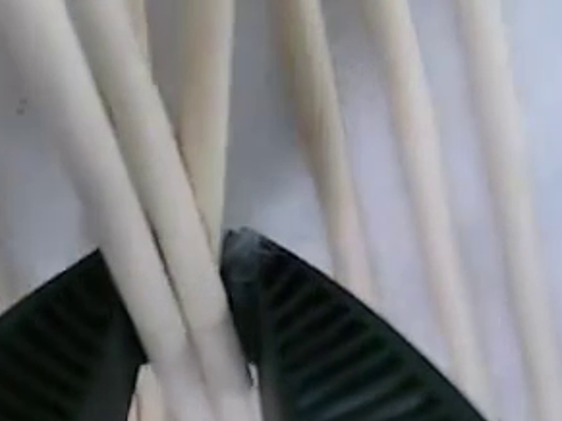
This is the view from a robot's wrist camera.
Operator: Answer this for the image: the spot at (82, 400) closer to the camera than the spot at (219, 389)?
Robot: yes
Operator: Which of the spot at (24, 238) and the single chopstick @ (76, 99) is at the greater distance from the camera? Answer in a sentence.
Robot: The spot at (24, 238) is the farther one.
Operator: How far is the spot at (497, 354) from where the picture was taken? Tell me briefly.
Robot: Around 6.0 inches.
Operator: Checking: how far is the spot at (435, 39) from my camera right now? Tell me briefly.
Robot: Estimated at 4.8 inches.
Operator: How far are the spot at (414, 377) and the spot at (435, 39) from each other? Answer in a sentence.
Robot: It's about 1.8 inches.
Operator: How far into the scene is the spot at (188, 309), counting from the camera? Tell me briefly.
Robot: Close to 4.8 inches.
